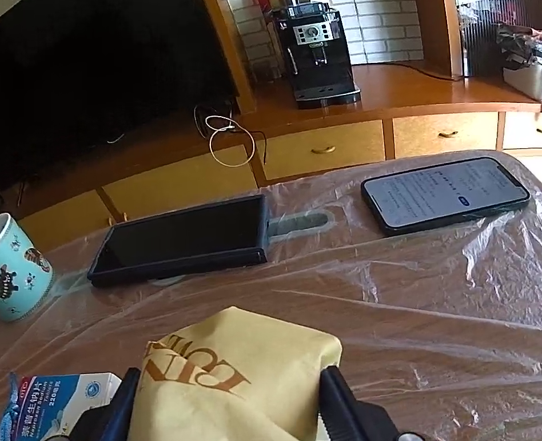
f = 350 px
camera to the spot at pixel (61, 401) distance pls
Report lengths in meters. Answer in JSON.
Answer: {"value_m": 0.144}
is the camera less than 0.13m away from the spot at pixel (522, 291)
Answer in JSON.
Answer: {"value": false}
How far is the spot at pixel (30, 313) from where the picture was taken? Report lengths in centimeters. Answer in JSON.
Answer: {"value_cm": 27.6}
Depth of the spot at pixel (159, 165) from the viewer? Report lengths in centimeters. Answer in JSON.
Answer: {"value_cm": 116.2}
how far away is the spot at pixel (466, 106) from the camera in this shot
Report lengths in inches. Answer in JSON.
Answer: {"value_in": 41.0}
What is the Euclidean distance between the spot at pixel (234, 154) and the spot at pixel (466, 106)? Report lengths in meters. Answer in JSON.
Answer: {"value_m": 0.819}
